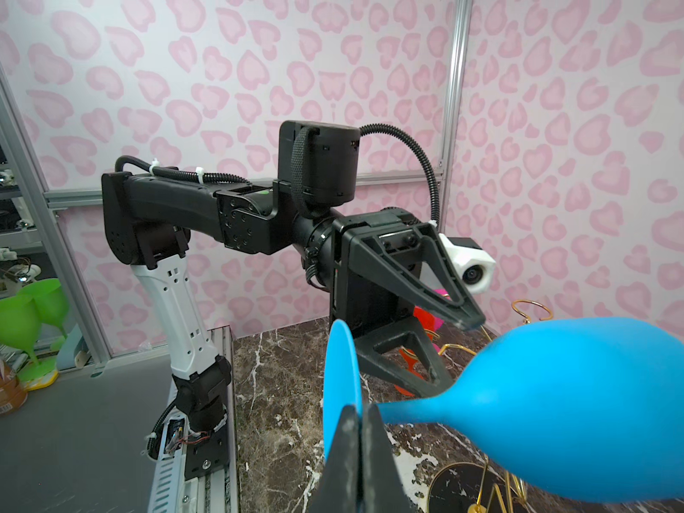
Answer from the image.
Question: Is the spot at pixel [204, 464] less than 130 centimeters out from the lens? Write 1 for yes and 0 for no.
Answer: 1

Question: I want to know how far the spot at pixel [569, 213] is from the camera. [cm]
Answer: The z-distance from the camera to the spot at pixel [569, 213] is 62 centimeters.

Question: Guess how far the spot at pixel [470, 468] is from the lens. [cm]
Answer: The distance between the lens and the spot at pixel [470, 468] is 47 centimeters.

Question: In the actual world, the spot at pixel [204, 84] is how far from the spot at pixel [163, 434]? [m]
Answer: distance from the spot at pixel [204, 84] to the spot at pixel [163, 434] is roughly 0.69 meters

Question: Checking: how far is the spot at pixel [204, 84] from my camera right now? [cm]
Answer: The spot at pixel [204, 84] sits 67 centimeters from the camera.

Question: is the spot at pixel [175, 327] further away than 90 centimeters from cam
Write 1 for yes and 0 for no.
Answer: 0

